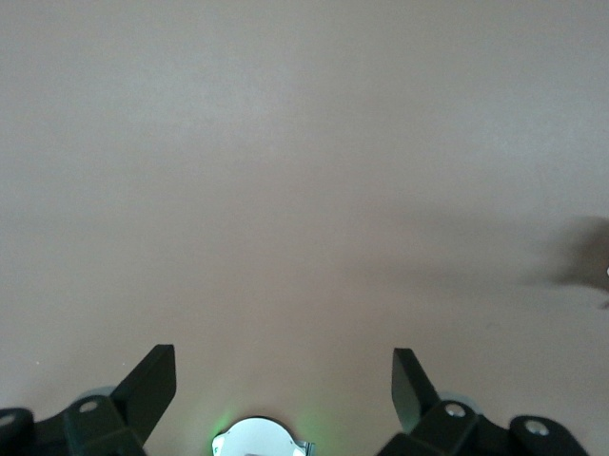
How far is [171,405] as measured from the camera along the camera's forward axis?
707mm

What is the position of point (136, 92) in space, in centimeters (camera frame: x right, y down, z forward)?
(-27.4, -22.4, 58.7)

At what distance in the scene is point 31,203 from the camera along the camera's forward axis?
642 mm

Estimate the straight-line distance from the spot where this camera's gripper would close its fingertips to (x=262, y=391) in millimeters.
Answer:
579

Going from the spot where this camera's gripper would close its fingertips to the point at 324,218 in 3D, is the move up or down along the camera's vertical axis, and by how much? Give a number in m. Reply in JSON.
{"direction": "up", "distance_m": 0.085}

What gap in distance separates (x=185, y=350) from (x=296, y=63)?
535 millimetres

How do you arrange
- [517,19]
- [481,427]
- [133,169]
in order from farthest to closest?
[133,169], [517,19], [481,427]

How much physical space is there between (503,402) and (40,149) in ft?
3.02

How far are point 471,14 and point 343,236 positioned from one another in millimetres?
376

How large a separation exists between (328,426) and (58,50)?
79.5 cm

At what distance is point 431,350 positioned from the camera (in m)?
0.64

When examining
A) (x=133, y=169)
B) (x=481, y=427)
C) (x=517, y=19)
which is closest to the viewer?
(x=481, y=427)

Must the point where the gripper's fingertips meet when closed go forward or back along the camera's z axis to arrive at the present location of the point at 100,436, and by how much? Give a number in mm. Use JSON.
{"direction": "back", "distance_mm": 72}

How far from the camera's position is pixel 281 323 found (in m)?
0.65

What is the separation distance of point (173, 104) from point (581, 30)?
61.3 centimetres

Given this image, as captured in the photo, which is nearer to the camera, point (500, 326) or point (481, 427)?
point (481, 427)

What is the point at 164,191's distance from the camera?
61.9 centimetres

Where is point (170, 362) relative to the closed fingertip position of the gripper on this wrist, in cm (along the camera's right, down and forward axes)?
(-4.6, -0.9, -1.4)

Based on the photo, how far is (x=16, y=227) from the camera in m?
0.65

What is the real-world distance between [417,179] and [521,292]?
26.0 cm

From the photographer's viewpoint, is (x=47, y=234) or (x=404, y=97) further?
(x=47, y=234)

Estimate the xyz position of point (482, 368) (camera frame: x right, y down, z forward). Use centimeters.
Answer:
(30.8, 23.9, 64.3)

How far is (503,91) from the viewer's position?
546 millimetres

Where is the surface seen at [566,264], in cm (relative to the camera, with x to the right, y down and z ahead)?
(42.0, 5.3, 59.2)

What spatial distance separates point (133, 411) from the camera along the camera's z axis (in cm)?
11.7

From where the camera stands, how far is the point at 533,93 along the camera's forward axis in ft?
1.78

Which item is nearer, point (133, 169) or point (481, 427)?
point (481, 427)
